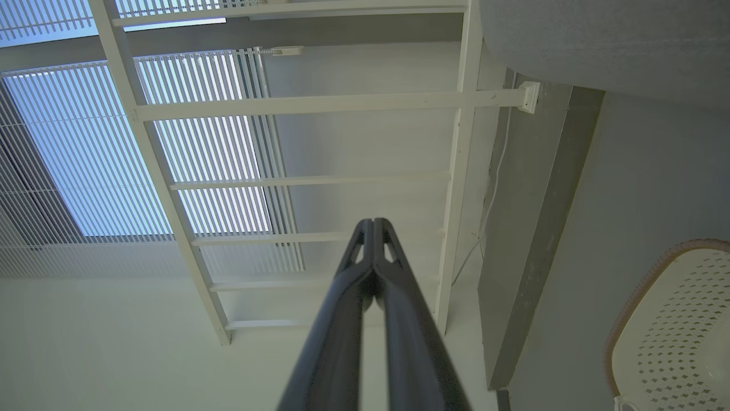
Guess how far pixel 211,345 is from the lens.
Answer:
106.4 cm
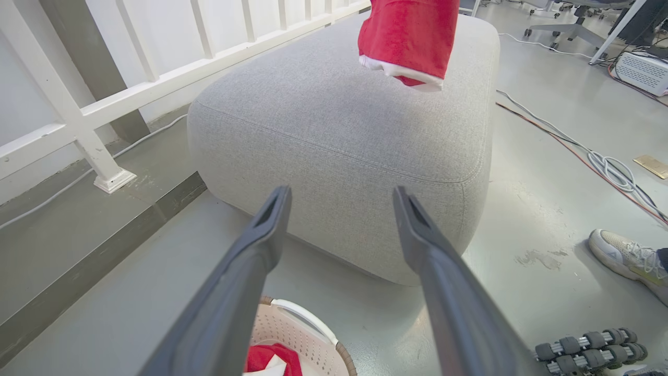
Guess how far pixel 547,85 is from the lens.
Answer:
142.2 cm
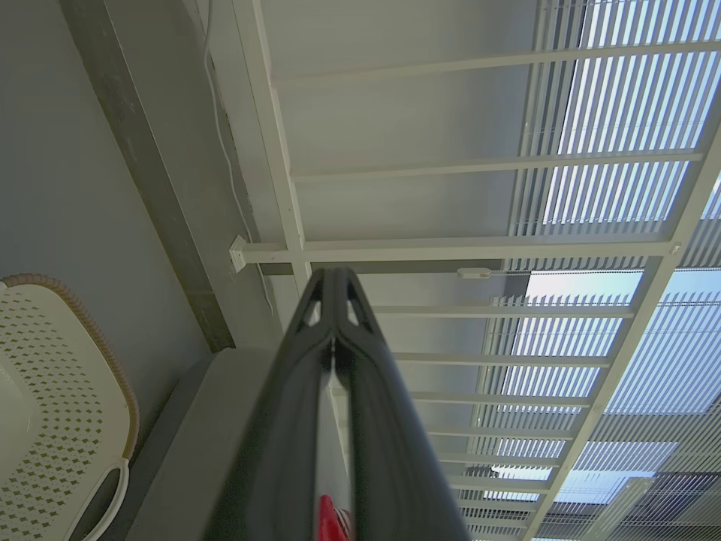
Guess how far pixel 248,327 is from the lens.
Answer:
100.1 cm
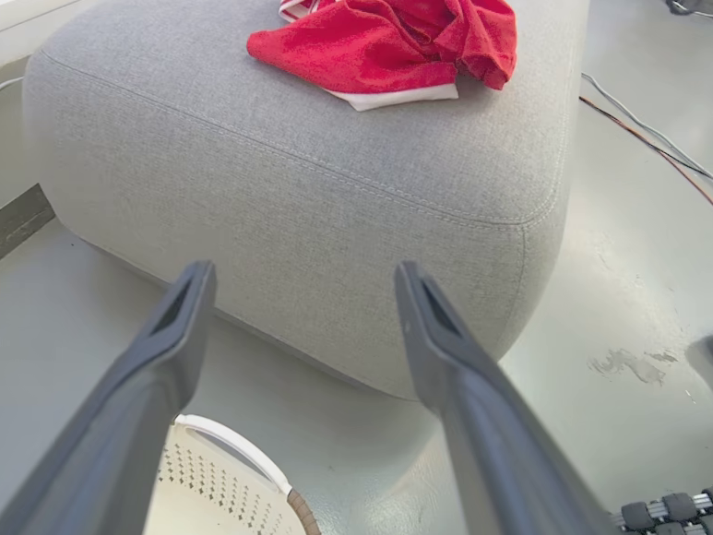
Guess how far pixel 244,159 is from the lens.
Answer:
35.3 cm
